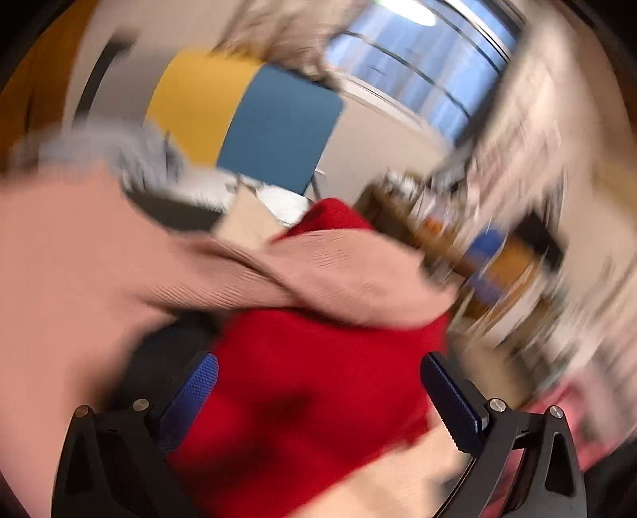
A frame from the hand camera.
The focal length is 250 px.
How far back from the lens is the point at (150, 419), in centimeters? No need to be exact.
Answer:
Roughly 5cm.
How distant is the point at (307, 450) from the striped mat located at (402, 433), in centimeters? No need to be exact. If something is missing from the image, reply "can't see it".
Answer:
can't see it
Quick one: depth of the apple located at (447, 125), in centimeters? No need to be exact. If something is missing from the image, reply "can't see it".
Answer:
can't see it
